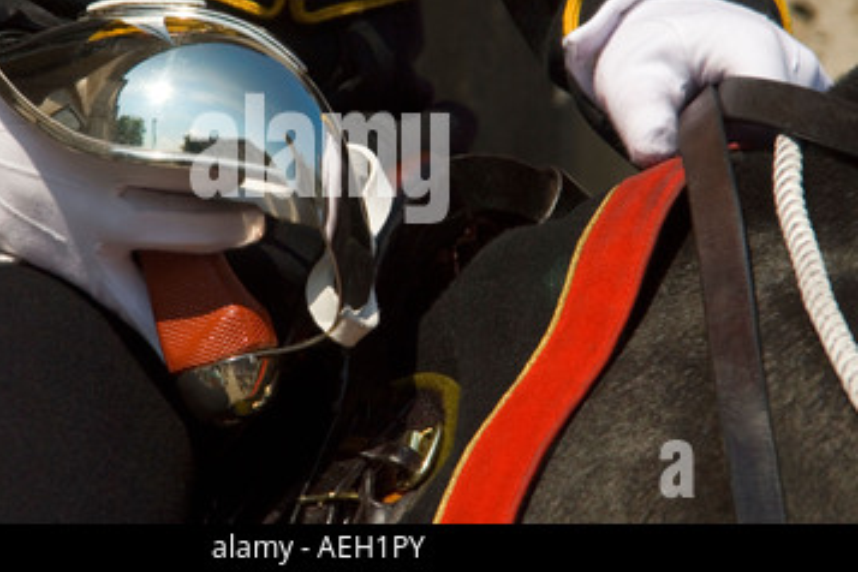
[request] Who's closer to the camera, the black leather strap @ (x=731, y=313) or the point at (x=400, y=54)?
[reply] black leather strap @ (x=731, y=313)
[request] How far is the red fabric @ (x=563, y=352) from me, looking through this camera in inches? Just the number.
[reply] 41.2
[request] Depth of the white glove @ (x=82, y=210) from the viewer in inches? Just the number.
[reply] 44.4
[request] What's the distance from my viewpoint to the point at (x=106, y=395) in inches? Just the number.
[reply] 44.7
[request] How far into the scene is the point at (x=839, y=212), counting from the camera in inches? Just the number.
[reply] 41.0
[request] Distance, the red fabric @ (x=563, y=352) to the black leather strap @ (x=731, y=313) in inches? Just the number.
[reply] 3.4
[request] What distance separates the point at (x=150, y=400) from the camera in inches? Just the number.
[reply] 45.4
